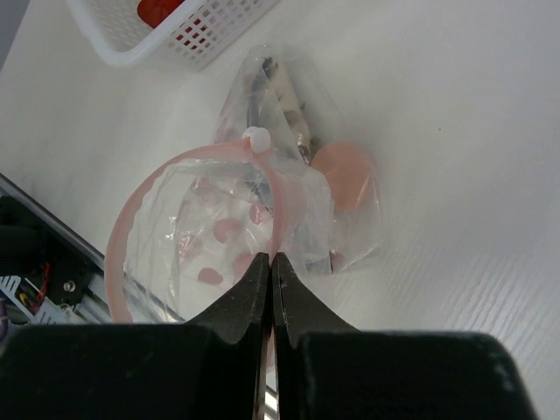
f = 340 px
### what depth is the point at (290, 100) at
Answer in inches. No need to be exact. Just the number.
13

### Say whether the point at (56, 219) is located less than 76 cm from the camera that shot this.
Yes.

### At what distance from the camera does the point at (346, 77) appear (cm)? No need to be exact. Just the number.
32

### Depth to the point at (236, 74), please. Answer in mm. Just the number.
365

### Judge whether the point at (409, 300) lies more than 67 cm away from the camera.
No.

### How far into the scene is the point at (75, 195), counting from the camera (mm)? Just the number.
435

